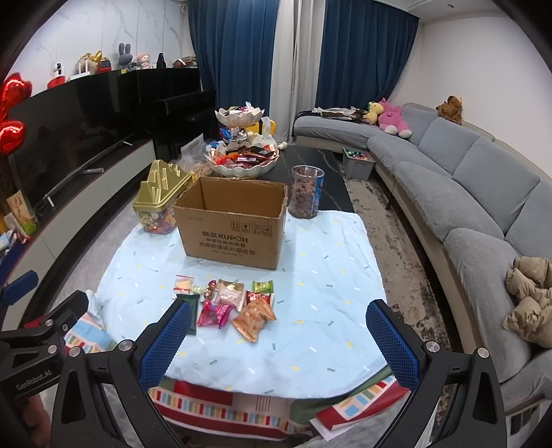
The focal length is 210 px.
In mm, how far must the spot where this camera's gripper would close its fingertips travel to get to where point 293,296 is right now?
325

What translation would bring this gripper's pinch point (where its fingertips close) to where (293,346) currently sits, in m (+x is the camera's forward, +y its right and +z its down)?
(0.227, 0.026, 0.164)

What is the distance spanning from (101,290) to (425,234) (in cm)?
137.1

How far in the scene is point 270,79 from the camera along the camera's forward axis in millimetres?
2110

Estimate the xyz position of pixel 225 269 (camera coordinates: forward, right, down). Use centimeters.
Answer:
(48.7, -12.7, 7.6)

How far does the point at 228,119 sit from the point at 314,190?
1.425 ft

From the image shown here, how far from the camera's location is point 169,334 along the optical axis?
0.261ft

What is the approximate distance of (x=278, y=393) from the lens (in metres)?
0.284

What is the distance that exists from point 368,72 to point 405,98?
65.9 cm

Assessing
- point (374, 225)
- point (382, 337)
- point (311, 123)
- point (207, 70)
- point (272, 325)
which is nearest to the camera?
point (382, 337)

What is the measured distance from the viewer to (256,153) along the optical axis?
0.771 m

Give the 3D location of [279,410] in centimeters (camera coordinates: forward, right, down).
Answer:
(34.8, 0.2, 37.4)

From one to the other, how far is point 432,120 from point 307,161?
1747 millimetres

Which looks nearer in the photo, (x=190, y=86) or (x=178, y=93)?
(x=178, y=93)

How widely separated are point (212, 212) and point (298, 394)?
371mm

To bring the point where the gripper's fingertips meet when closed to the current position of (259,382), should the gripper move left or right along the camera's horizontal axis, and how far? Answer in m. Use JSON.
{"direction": "left", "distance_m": 0.034}

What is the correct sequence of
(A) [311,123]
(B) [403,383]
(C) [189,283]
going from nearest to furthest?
(B) [403,383], (C) [189,283], (A) [311,123]

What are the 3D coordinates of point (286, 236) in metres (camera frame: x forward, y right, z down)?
(0.585, 0.020, -0.002)

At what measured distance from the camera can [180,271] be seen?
0.471 metres

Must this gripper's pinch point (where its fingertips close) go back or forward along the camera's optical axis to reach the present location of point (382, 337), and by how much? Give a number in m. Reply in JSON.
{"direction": "back", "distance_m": 0.043}

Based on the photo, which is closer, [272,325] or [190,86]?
[272,325]

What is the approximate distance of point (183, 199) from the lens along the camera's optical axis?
1.483 feet

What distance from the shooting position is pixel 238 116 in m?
0.682

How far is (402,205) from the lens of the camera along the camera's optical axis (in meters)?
1.236

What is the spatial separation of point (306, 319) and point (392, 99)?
3.120m

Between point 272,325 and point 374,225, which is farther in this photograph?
point 374,225

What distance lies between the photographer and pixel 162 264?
483mm
